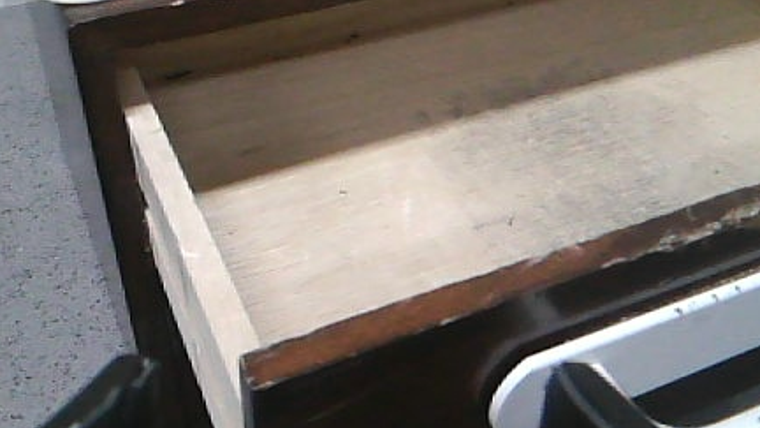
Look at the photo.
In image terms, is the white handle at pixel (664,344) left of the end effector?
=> No
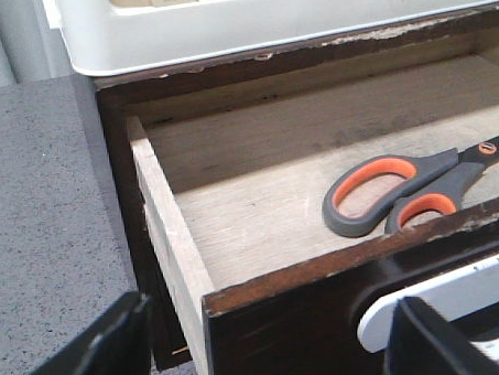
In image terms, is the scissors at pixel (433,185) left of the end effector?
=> No
